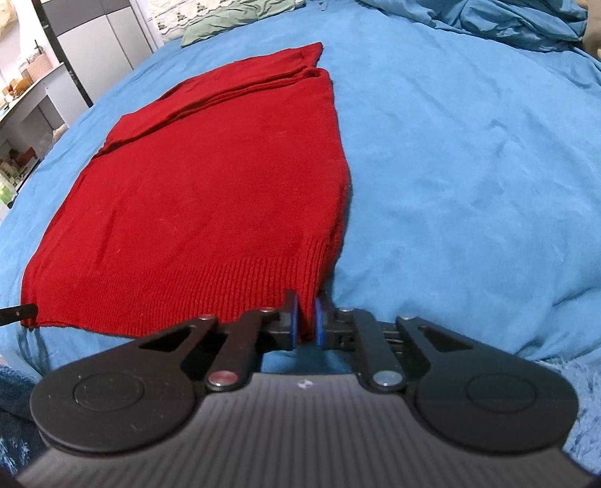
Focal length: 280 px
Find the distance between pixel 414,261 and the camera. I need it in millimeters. 167 millimeters
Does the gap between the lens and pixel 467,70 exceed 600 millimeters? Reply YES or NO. NO
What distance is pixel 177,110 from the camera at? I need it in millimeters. 417 millimeters
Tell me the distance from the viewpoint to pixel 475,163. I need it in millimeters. 199 millimeters
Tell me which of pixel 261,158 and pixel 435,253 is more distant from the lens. pixel 261,158
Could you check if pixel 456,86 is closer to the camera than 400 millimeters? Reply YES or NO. YES
